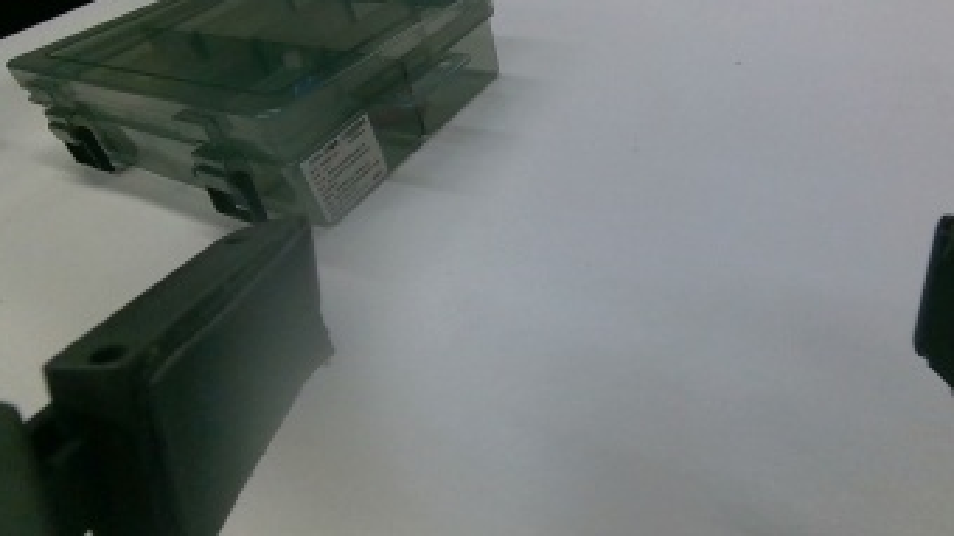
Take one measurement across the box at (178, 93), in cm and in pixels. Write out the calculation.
True size ≈ 20.6 cm
Endpoints: (25, 88), (463, 104)
Size in pixels = √((463 − 25)² + (104 − 88)²) = 438 px
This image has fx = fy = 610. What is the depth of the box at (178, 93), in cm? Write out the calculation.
Distance from the camera = focal length × true size ÷ size in pixels = 610 × 20.6 ÷ 438 = 28.7 cm
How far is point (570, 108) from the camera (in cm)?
27.5
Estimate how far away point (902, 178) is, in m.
0.203
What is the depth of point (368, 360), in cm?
18.1
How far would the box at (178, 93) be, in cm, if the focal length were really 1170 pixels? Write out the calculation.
Distance from the camera = focal length × true size ÷ size in pixels = 1170 × 20.6 ÷ 438 = 55.0 cm
